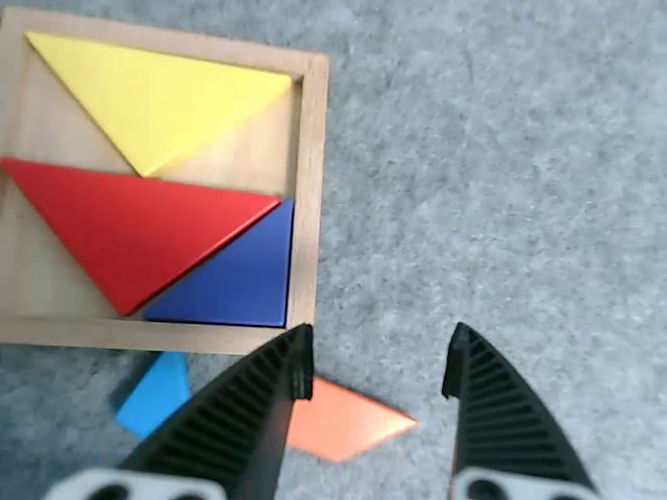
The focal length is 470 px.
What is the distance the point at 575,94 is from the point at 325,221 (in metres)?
0.14

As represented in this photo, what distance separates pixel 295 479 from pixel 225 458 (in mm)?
109

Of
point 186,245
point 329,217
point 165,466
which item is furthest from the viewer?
point 329,217

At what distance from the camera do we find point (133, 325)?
167 mm

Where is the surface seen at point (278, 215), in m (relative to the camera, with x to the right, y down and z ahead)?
(-0.026, -0.014, 0.180)

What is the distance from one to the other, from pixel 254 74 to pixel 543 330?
0.534 feet

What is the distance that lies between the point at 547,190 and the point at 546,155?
16 millimetres

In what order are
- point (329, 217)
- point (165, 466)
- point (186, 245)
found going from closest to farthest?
1. point (165, 466)
2. point (186, 245)
3. point (329, 217)

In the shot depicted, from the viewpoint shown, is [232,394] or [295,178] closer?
[232,394]

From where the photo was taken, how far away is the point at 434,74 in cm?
21.2

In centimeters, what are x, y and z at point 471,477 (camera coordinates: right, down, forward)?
(1.9, 3.5, 7.2)

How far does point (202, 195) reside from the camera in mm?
175

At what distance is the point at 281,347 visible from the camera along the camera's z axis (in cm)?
11.5

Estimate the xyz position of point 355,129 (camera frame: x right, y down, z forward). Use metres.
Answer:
(0.004, -0.052, 0.201)

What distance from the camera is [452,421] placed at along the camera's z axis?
193mm

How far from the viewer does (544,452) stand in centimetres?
8.1

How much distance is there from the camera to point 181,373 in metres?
0.17

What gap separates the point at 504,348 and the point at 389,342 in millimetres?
51

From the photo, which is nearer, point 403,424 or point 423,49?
point 403,424

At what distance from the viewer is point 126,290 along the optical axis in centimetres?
16.5

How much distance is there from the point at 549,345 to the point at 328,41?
164 mm

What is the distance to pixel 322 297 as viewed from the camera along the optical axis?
0.19m

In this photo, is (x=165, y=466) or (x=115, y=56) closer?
(x=165, y=466)
